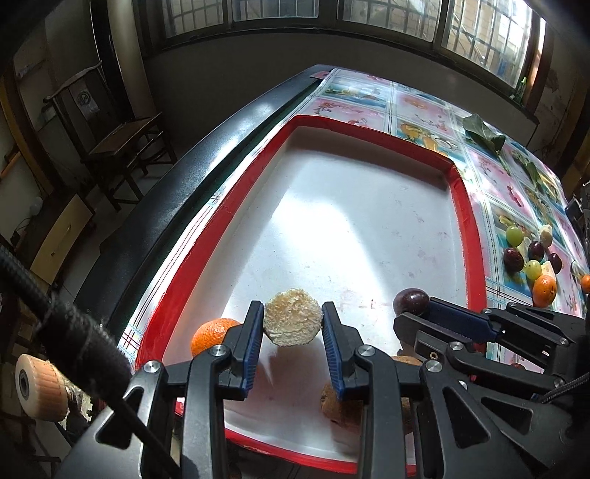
Estimate the distance that separates the point at (169, 131) and the point at (233, 63).
A) 23.8 cm B) 45.3 cm C) 163.7 cm D) 86.1 cm
=> D) 86.1 cm
What is the direct line distance between the point at (222, 224) and the point at (309, 244)?
A) 12.4 cm B) 22.8 cm C) 6.7 cm D) 41.9 cm
=> C) 6.7 cm
Estimate depth: the point at (444, 235).
A) 18.1 cm B) 9.4 cm
=> A) 18.1 cm
Estimate the camera's range to the point at (343, 433).
A) 10.1 cm B) 36.1 cm C) 19.1 cm D) 68.4 cm
=> A) 10.1 cm
